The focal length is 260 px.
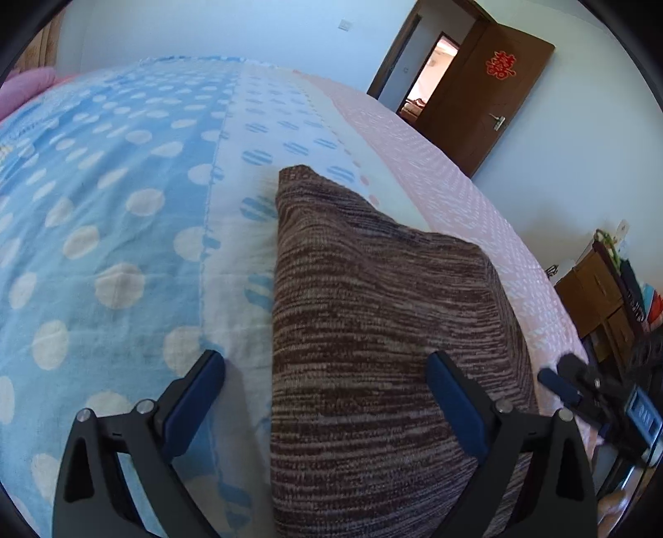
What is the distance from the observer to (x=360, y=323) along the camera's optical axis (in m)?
0.10

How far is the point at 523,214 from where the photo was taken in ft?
4.86

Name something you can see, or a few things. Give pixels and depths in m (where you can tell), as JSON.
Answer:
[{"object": "bed", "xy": [104, 215]}, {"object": "folded garment", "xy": [373, 331]}, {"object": "brown door", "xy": [489, 104], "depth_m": 1.437}]

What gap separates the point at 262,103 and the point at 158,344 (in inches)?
16.05

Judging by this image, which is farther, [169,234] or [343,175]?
[343,175]

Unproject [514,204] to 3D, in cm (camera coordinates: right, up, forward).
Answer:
(153.1, 62.3, 154.0)

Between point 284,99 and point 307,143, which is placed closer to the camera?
point 307,143

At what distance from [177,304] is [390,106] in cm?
443.7

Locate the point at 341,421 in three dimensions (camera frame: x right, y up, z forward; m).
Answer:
(0.006, -0.050, 0.081)

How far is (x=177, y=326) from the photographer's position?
108 mm

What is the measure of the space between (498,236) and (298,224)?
406 millimetres

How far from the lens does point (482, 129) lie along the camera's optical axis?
159.4cm

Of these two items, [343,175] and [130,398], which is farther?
[343,175]

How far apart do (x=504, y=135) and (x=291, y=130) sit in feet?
7.40

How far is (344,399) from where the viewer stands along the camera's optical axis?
84 mm

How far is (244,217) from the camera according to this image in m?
0.17

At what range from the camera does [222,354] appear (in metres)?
0.11

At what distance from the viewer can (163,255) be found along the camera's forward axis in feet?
0.41
